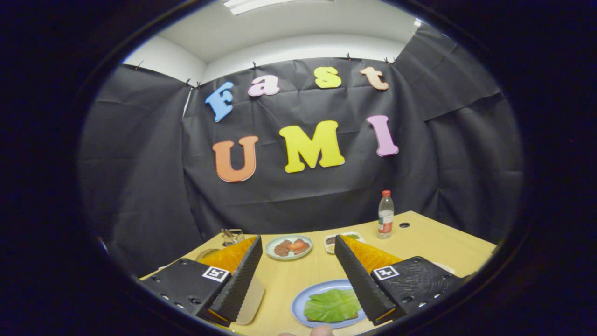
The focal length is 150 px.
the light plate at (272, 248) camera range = 0.551 meters
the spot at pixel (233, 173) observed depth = 0.858 meters
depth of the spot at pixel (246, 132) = 0.884 meters
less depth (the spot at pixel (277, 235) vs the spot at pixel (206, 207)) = the spot at pixel (277, 235)
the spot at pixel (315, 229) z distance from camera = 0.828 meters
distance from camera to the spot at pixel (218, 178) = 0.855 meters
